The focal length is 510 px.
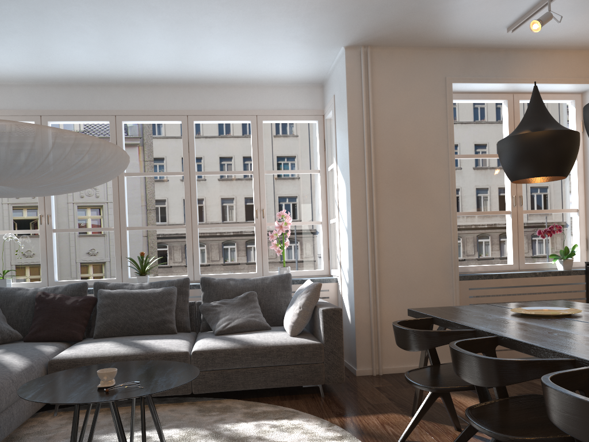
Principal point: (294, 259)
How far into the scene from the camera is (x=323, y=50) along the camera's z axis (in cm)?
436

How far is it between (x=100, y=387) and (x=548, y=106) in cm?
5463

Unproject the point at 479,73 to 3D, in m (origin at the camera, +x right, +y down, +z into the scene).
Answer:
(1.62, -1.63, 4.47)

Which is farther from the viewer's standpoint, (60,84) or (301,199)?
(301,199)

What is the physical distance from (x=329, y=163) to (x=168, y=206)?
152ft

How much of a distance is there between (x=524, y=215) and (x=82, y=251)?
156 ft

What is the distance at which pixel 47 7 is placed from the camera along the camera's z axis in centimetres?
345

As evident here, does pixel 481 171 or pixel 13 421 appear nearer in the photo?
pixel 13 421

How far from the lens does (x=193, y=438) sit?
9.66 feet

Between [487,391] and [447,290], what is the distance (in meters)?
2.12

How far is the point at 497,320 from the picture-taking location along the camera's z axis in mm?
2586

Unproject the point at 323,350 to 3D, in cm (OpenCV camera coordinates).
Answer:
(21, 67, 371)

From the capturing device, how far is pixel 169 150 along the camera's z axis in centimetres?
5948

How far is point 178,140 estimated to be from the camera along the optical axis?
195 ft

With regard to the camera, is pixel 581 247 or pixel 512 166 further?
pixel 581 247

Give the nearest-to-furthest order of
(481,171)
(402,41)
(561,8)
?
1. (561,8)
2. (402,41)
3. (481,171)

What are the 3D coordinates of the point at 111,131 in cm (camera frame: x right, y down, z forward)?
(-179, -124, 496)

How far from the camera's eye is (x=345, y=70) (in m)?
4.31

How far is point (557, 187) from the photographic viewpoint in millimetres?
48050

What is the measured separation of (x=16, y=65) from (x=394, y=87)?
10.8 feet

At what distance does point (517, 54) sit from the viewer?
4515mm

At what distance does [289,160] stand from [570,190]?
3009 cm

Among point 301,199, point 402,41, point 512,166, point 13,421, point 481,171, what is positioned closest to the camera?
point 512,166
